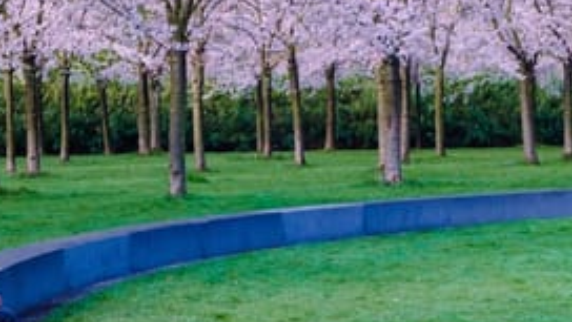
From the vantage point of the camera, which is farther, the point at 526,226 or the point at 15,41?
the point at 15,41

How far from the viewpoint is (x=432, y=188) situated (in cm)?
2841

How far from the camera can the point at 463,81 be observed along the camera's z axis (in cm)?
4968

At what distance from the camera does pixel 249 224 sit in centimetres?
1824

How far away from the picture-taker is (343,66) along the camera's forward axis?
143 feet

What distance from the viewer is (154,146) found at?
4535 cm

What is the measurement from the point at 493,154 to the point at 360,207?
24814mm

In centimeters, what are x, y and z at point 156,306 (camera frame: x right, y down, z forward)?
(-114, 128, 1316)

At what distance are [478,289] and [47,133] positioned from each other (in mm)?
38202

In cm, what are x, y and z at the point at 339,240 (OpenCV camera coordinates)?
(70, 104, 1961)

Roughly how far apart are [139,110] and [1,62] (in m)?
8.80

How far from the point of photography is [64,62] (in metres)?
40.6

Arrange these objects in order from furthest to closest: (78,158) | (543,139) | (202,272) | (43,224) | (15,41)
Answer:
(543,139)
(78,158)
(15,41)
(43,224)
(202,272)

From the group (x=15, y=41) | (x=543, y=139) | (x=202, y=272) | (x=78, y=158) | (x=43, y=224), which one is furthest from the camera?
(x=543, y=139)

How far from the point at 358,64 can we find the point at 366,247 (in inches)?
989

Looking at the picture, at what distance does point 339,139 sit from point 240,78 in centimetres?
895

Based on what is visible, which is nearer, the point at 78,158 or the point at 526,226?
the point at 526,226

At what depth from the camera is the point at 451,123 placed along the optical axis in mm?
50560

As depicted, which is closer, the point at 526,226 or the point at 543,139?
the point at 526,226

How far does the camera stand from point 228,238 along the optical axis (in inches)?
703

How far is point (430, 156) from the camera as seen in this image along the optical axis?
1725 inches

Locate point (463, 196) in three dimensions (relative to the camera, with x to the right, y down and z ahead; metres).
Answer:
(2.61, 0.52, 22.14)

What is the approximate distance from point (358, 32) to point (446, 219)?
737 cm
